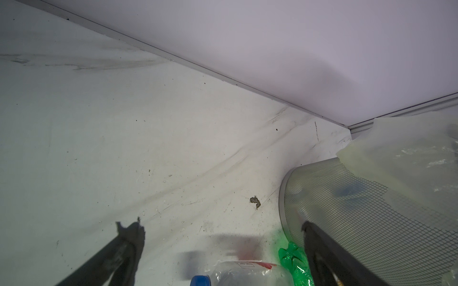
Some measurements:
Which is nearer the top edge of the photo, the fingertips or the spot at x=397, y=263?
the fingertips
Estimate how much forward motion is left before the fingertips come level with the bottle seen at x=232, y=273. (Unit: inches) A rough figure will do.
3 inches
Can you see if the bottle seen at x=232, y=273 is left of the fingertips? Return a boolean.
false
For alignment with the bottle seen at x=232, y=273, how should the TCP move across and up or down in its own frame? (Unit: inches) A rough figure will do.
right by 1 inch / down by 9 inches
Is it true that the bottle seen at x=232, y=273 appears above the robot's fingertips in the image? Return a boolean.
false
